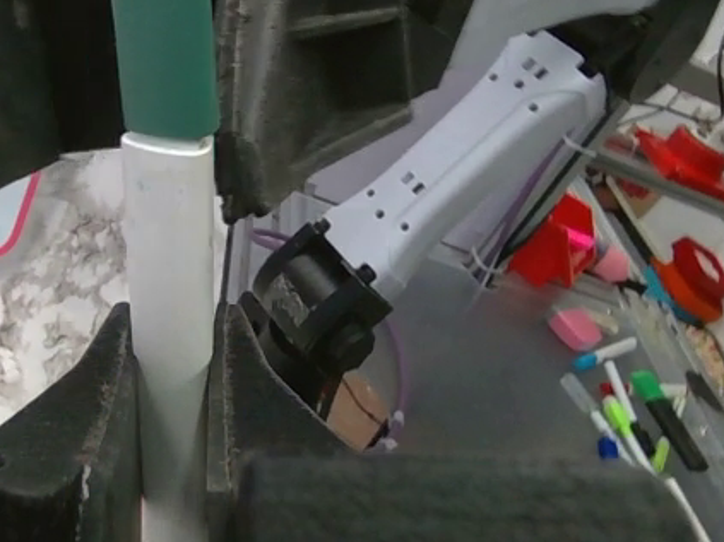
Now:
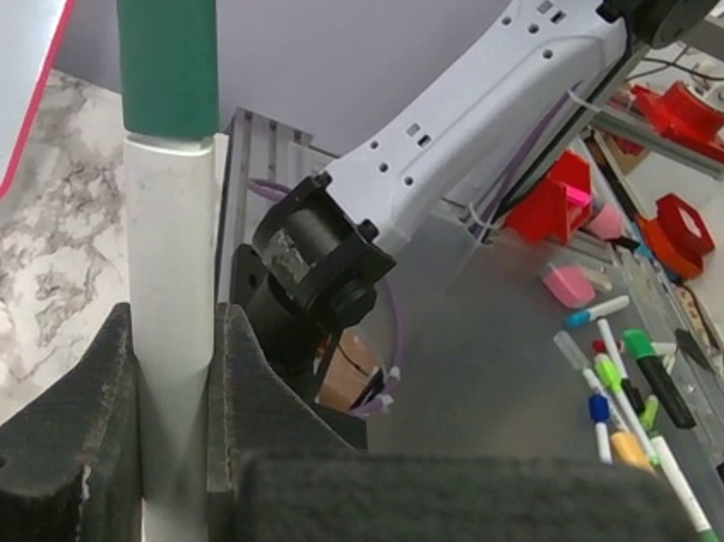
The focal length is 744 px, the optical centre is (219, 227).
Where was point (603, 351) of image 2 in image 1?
[611, 393]
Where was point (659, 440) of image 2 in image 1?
[671, 482]
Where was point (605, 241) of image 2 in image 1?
[611, 284]
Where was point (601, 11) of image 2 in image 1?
[582, 67]
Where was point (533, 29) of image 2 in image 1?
[518, 85]
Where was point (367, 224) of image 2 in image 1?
[365, 268]
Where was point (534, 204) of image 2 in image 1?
[536, 247]
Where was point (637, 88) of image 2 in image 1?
[640, 132]
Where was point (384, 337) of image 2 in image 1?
[389, 383]
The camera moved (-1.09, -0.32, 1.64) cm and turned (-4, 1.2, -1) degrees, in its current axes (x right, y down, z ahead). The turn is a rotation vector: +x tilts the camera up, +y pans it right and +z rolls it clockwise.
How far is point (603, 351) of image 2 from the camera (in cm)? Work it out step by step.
Match in image 1: (611, 393)
Lens distortion: small
Without the rotation = (611, 393) rotated by (4, -1.2, 1) degrees = (584, 344)
Parallax in x = 584 − 603 = -19 px
Pixels from centre = 584 − 219 = 365 px
Depth = (focal length × move right − pixels from centre × move ahead) ÷ parallax = (744 × (-1.09) − 365 × 1.64) ÷ (-19) = (-810.96 − 598.6) ÷ (-19) = -1409.56 ÷ (-19) = 74.2 cm
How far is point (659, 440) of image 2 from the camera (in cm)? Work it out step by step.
Match in image 1: (671, 482)
Lens distortion: small
Without the rotation = (671, 482) rotated by (4, -1.2, 1) degrees = (637, 430)
Parallax in x = 637 − 659 = -22 px
Pixels from centre = 637 − 219 = 418 px
Depth = (focal length × move right − pixels from centre × move ahead) ÷ parallax = (744 × (-1.09) − 418 × 1.64) ÷ (-22) = (-810.96 − 685.52) ÷ (-22) = -1496.48 ÷ (-22) = 68.0 cm
